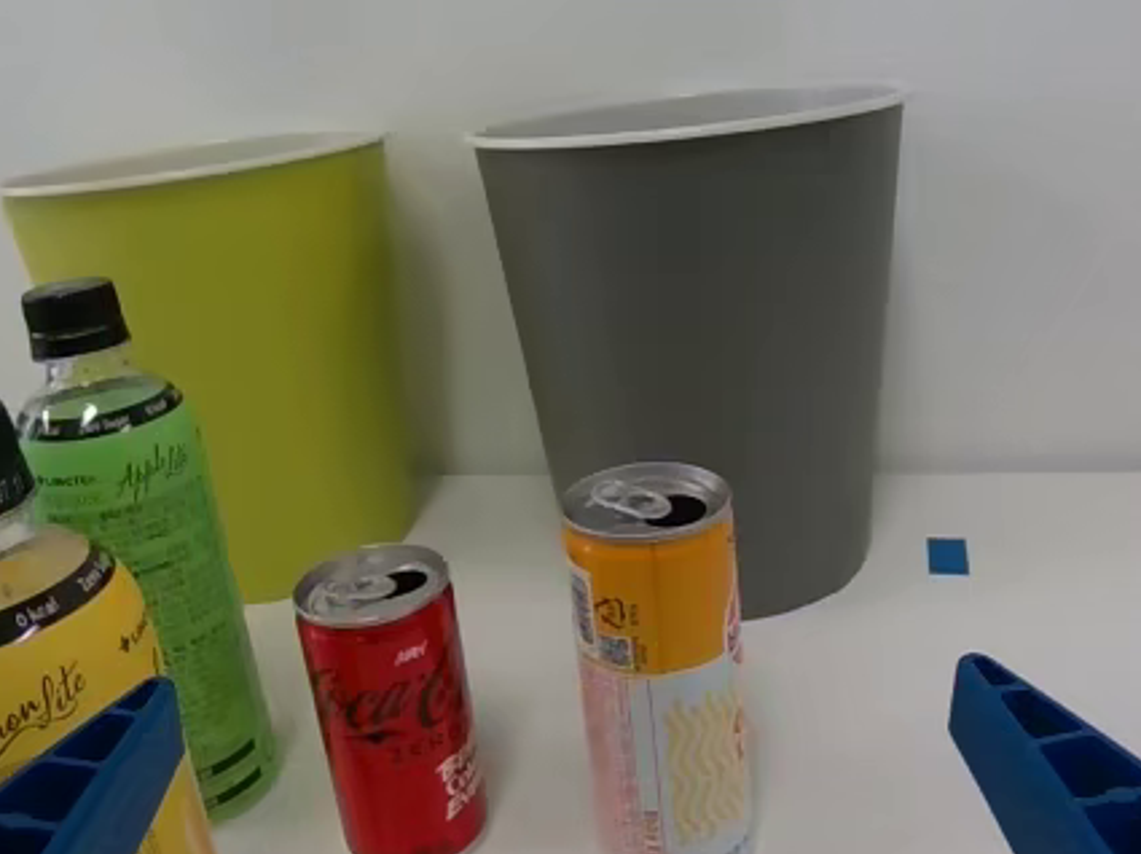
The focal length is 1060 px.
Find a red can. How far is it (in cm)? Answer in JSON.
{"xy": [382, 648], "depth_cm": 32.6}
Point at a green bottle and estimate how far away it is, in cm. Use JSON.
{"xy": [122, 457], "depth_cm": 35.1}
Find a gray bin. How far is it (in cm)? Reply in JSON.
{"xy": [734, 286], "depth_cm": 43.2}
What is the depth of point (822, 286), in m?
0.444
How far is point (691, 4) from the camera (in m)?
0.572
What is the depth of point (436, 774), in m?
0.346
